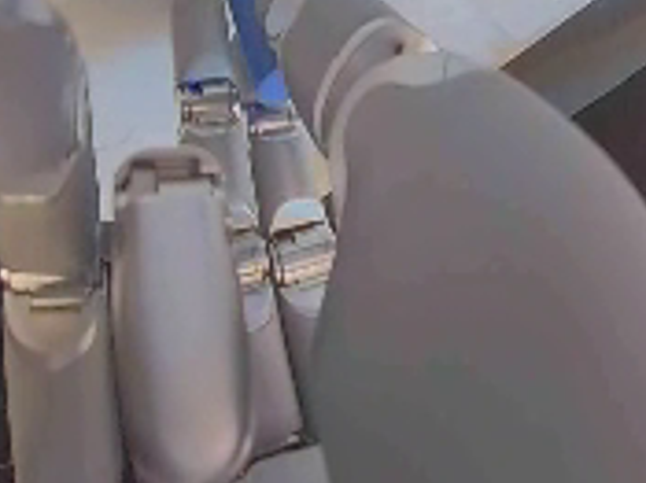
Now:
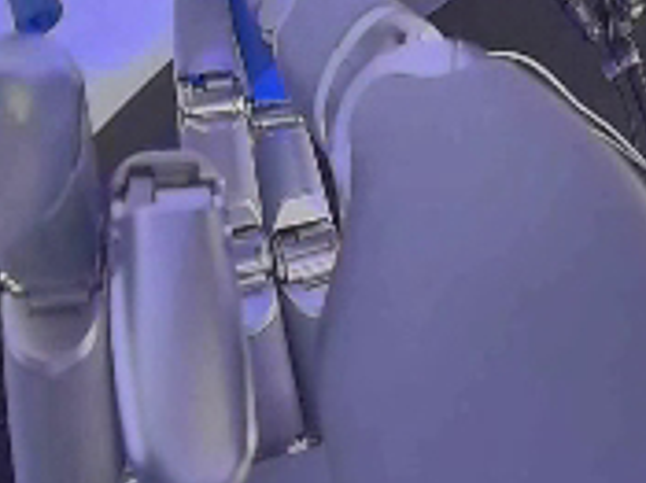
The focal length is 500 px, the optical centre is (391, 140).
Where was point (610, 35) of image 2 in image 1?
out of view
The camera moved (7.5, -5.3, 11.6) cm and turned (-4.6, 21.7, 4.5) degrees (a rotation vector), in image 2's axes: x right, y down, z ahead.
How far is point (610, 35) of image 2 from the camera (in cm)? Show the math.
Match in image 1: out of view, so can't triangulate
Estimated depth: about 64.8 cm
